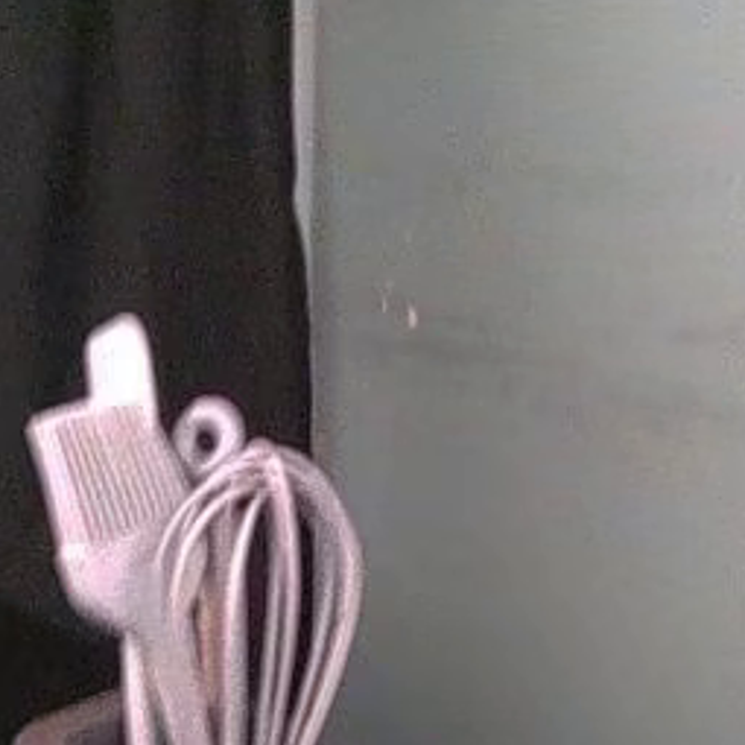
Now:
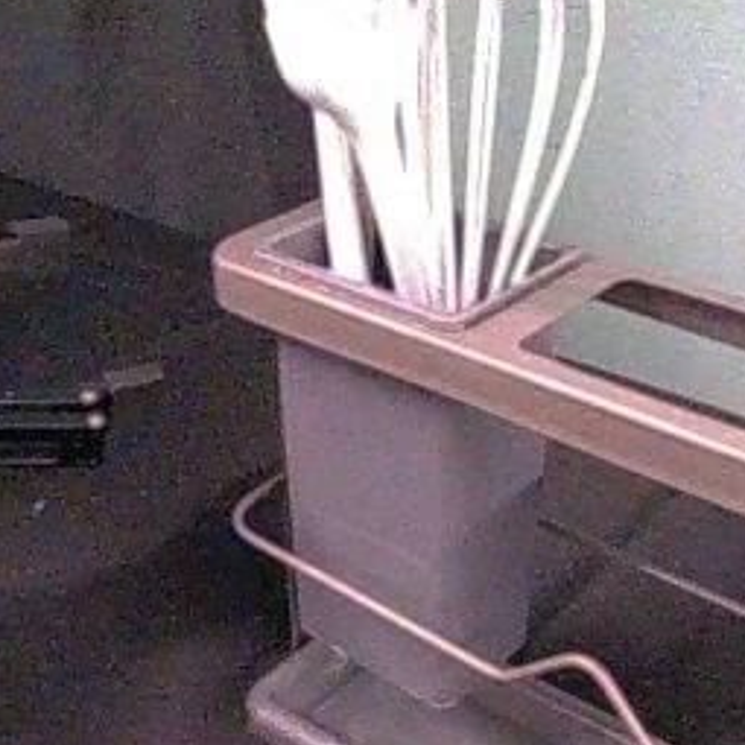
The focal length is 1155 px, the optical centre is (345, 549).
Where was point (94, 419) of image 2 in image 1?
out of view
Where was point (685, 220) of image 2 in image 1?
[577, 650]
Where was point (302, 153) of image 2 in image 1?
hidden
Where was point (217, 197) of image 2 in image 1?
hidden
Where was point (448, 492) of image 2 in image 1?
out of view
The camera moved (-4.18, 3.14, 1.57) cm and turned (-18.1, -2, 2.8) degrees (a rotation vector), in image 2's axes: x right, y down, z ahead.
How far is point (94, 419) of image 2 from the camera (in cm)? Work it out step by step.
Same point in image 1: out of view, so can't triangulate
Estimated depth ≈ 35.1 cm
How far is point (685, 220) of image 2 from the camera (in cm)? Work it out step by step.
Same point in image 1: (577, 650)
Lens distortion: small
Corrected for the turn = (577, 650) rotated by (18.1, 2, -2.8) degrees = (621, 267)
Parallax in x = 621 - 685 = -64 px
Pixels from centre = 621 - 345 = 276 px
Depth = (focal length · move right - pixels from centre · move ahead) / parallax = (1155 · (-4.18) - 276 · 1.57) / (-64) = (-4827.9 - 433.32) / (-64) = -5261.22 / (-64) = 82.2 cm
